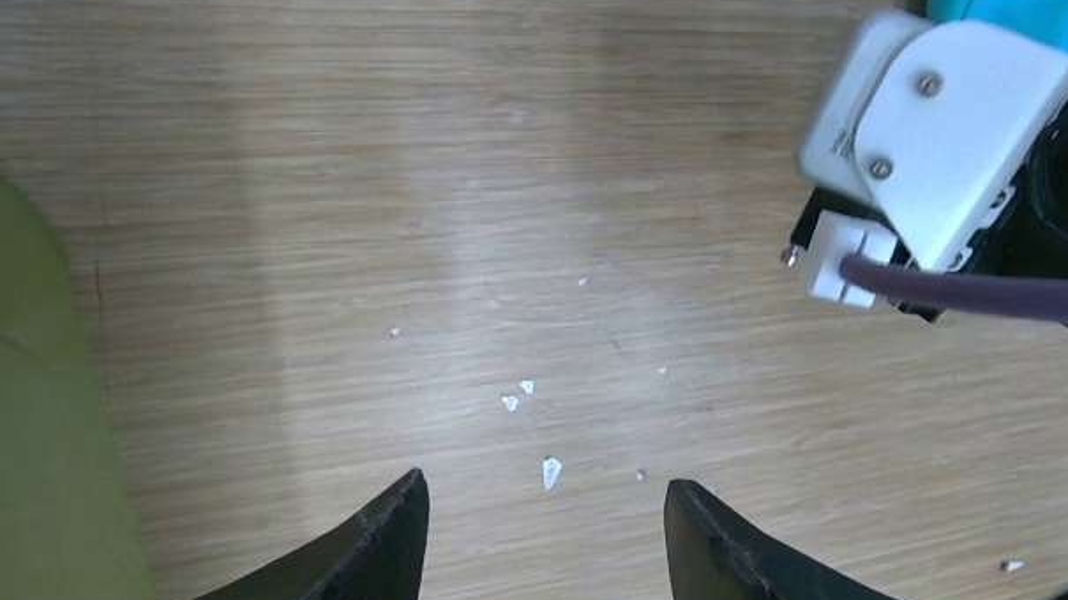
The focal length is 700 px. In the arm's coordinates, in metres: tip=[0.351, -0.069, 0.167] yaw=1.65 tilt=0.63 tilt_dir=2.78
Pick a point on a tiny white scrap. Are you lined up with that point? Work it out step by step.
Tiny white scrap: pixel (551, 470)
Going straight down, the gripper lands at: (442, 334)
Error right in the image: about 0.048 m
Error up in the image: about -0.069 m
Image right, in the arm's axes = (cos(yaw), sin(yaw)) = (cos(1.65), sin(1.65)) = (-0.079, 0.997)
Image up, in the arm's axes = (-sin(yaw), cos(yaw)) = (-0.997, -0.079)
Move = error right * image right + error up * image up = 0.048 * (-0.079, 0.997) + (-0.069) * (-0.997, -0.079) = (0.065, 0.053) m
New position = tip + move = (0.351, -0.069) + (0.065, 0.053) = (0.416, -0.016) m
Length of the move = sqrt(0.065^2 + 0.053^2) = 0.084 m
Lined up (within 0.02 m)? 0.084 >= 0.02, so no
